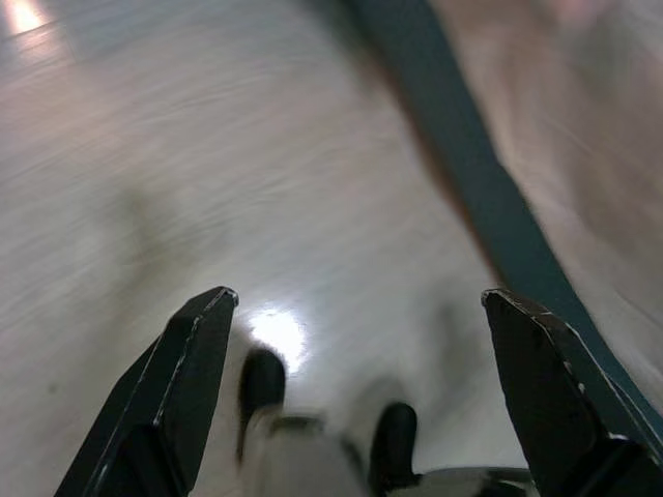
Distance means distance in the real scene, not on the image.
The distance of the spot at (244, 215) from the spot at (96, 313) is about 242 mm.
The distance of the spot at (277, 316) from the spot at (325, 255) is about 120 mm.
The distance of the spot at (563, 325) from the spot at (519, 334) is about 11 mm.
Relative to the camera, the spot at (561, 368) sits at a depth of 76 mm.
